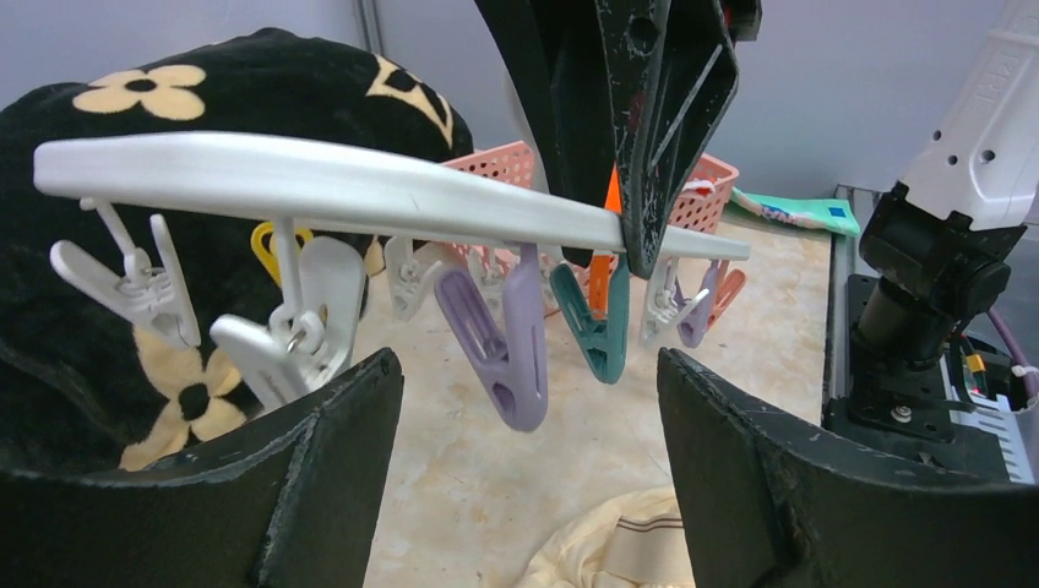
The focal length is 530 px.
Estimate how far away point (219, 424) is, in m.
0.389
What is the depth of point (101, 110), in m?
0.385
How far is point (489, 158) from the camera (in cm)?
61.6
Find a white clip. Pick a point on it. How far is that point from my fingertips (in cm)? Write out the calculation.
Where the fingertips would meet: pixel (528, 362), depth ≈ 14.9 cm
White clip: pixel (665, 306), depth ≈ 28.8 cm
Forward = object depth − fingertip depth = 28.8 − 14.9 = 13.9 cm
Right of the fingertips ≈ 7.5 cm
Down from the fingertips ≈ -1.2 cm
Total distance = √(forward² + right² + down²) = √(13.9² + 7.5² + (-1.2)²) = 15.8 cm
